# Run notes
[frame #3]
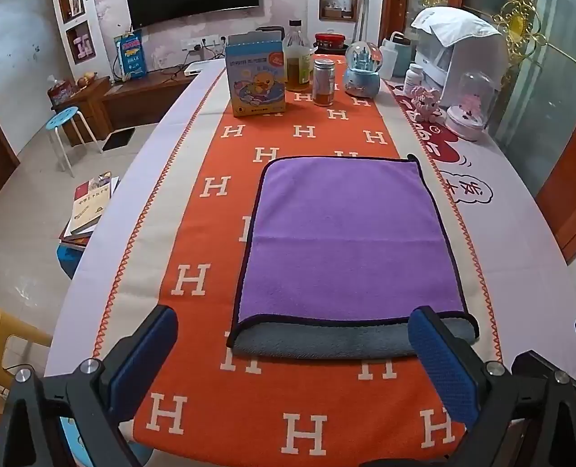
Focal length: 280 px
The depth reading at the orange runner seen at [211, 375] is 26.8 centimeters.
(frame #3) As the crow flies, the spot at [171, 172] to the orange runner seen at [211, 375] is 36.6 centimeters.
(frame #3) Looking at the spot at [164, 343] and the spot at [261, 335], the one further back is the spot at [261, 335].
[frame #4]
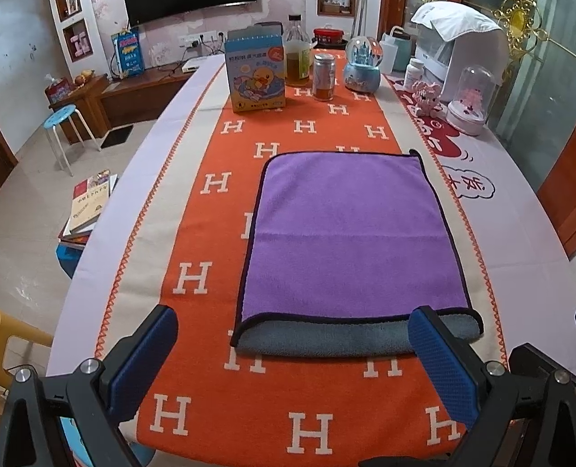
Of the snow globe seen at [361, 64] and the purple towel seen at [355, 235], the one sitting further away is the snow globe.
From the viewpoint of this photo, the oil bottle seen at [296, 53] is 58.9 centimeters away.
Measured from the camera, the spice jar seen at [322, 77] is 56.2 centimeters away.
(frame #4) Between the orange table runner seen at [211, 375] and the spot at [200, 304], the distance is 8.8 centimeters.
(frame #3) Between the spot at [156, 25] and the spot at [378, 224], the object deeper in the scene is the spot at [156, 25].
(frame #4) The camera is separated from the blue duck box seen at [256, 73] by 51.4 centimeters.
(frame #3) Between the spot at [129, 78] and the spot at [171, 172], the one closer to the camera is the spot at [171, 172].
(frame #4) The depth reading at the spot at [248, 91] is 54.5 centimeters.
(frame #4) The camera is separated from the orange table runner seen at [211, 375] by 26.6 centimeters.
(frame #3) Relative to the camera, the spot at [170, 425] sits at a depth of 22.9 centimeters.
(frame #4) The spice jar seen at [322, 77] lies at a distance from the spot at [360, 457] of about 68.6 centimeters.
